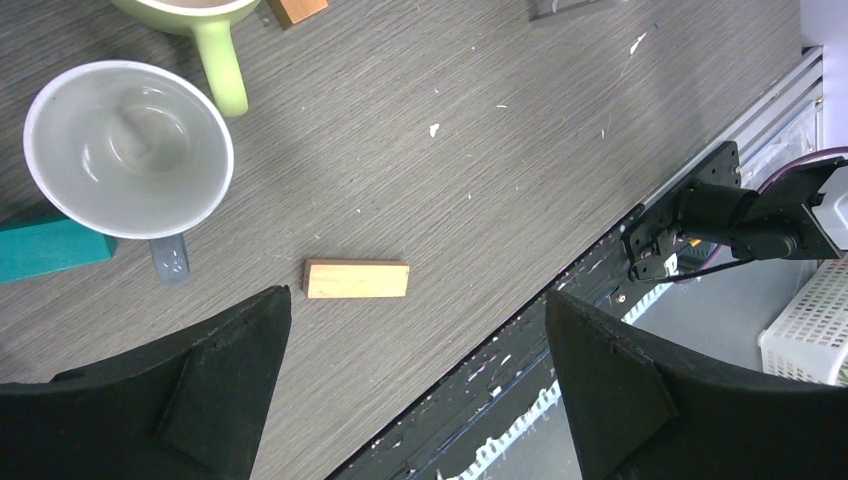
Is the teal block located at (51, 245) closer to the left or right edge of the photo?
Left
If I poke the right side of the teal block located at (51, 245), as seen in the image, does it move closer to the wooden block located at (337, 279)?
No
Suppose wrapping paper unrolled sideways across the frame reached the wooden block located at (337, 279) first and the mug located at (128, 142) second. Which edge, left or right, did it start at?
Right
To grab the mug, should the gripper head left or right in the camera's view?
Left
